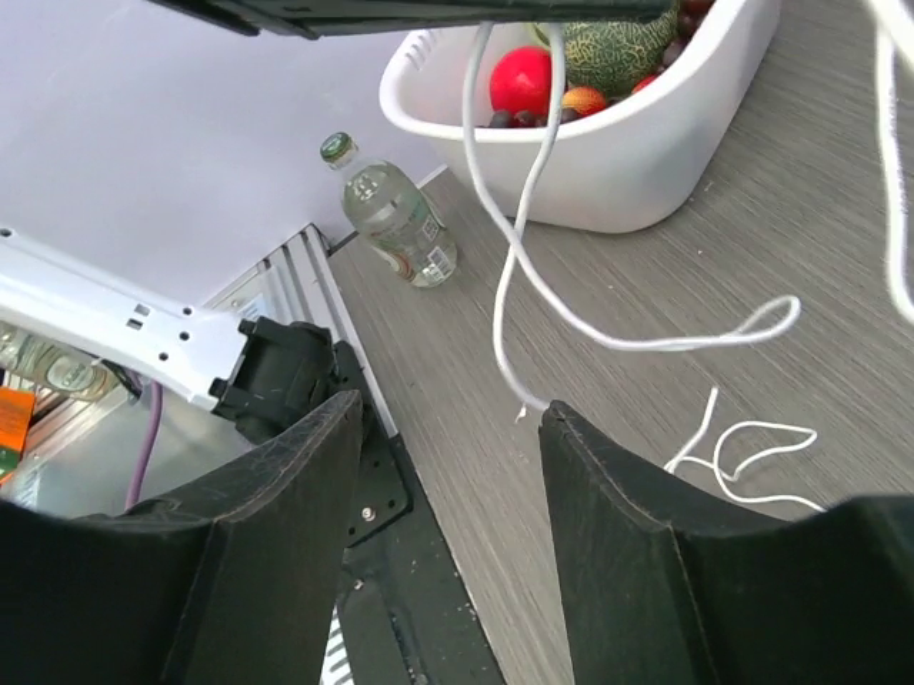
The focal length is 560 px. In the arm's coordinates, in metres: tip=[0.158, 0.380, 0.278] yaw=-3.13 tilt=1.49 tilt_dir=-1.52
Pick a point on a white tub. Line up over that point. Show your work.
White tub: at (623, 167)
Spot straight below the gripper: (643, 588)
Offset right in the picture ≈ 0.052 m (as if seen from straight overhead; perspective puts the point's pixel left of the landing spot)
Offset up in the picture ≈ 0.252 m
Picture right, in the arm's axes = (cos(yaw), sin(yaw)) = (cos(-3.13), sin(-3.13)) = (-1.000, -0.012)
Picture up, in the arm's axes = (-sin(yaw), cos(yaw)) = (0.012, -1.000)
Move = offset right · picture right + offset up · picture up = 0.052 · (-1.000, -0.012) + 0.252 · (0.012, -1.000) = (-0.049, -0.253) m
New position = tip + move = (0.158, 0.380) + (-0.049, -0.253) = (0.109, 0.127) m
Distance to move = √((-0.049)² + (-0.253)²) = 0.258 m
Already lined up (within 0.02 m)? 0.258 ≥ 0.02, so no
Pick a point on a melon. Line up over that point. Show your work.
Melon: at (610, 56)
Spot straight below the gripper: (643, 588)
Offset right in the picture ≈ 0.065 m (as if seen from straight overhead; perspective puts the point's pixel left of the landing spot)
Offset up in the picture ≈ 0.404 m
Picture right, in the arm's axes = (cos(yaw), sin(yaw)) = (cos(-3.13), sin(-3.13)) = (-1.000, -0.012)
Picture up, in the arm's axes = (-sin(yaw), cos(yaw)) = (0.012, -1.000)
Move = offset right · picture right + offset up · picture up = 0.065 · (-1.000, -0.012) + 0.404 · (0.012, -1.000) = (-0.060, -0.405) m
New position = tip + move = (0.158, 0.380) + (-0.060, -0.405) = (0.098, -0.025) m
Distance to move = √((-0.060)² + (-0.405)²) = 0.409 m
Already lined up (within 0.02 m)? 0.409 ≥ 0.02, so no
